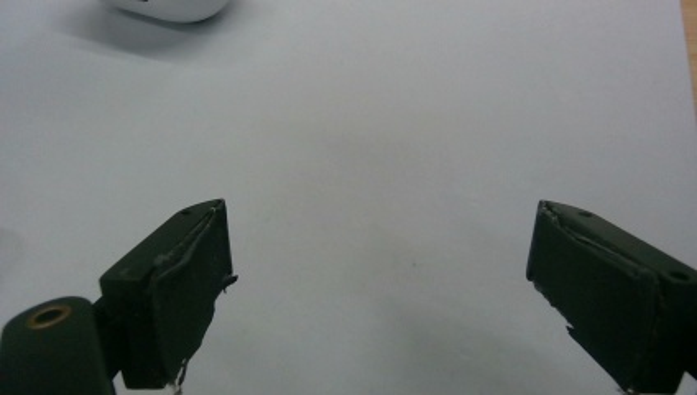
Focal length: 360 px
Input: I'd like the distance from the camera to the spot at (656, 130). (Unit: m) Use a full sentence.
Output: From the lens, the spot at (656, 130) is about 0.199 m away.
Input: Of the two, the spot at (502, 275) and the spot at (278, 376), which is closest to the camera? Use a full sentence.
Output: Comparing how far the spot at (502, 275) and the spot at (278, 376) are from the camera, the nearer is the spot at (278, 376).
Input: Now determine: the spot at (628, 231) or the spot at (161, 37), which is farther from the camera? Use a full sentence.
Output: Looking at the spot at (628, 231) and the spot at (161, 37), the one further back is the spot at (161, 37).
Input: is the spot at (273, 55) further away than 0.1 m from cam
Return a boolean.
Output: true
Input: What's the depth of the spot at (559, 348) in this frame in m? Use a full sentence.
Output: The spot at (559, 348) sits 0.139 m from the camera.
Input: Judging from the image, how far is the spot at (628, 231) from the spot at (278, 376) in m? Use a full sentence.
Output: The distance separating the spot at (628, 231) and the spot at (278, 376) is roughly 0.169 m.
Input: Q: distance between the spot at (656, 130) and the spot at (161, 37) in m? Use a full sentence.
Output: The straight-line distance between the spot at (656, 130) and the spot at (161, 37) is 0.321 m.
